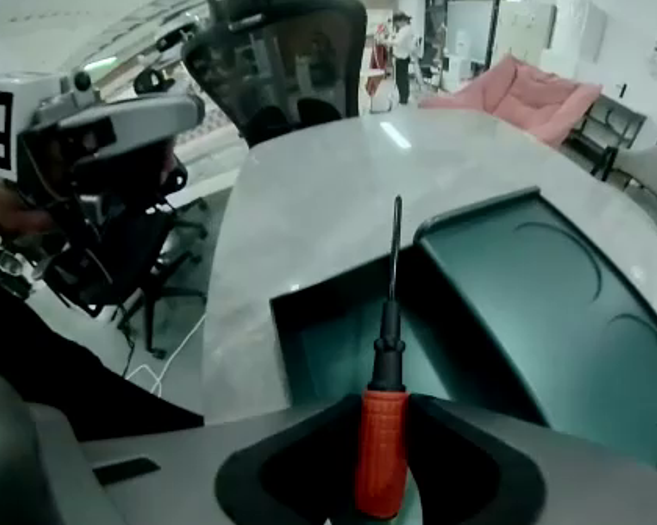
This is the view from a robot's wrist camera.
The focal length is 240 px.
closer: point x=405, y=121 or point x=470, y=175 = point x=470, y=175
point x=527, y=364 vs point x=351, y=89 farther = point x=351, y=89
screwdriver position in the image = x=382, y=442
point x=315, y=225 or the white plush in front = not in the image
